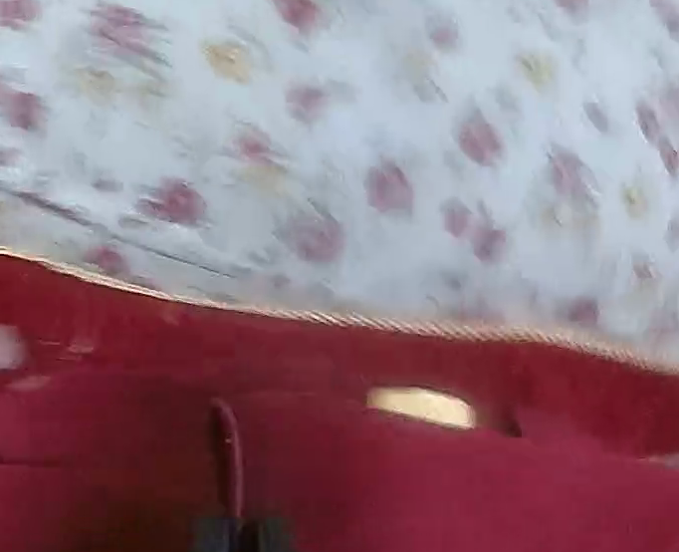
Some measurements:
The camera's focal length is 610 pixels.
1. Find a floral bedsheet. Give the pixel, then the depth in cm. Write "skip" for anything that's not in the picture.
(252, 4), 29.5 centimetres
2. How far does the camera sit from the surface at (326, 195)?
roughly 32.6 centimetres
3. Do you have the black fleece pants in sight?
no
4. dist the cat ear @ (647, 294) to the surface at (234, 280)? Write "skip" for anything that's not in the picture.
skip
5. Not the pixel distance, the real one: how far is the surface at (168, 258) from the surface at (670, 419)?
roughly 34.6 centimetres
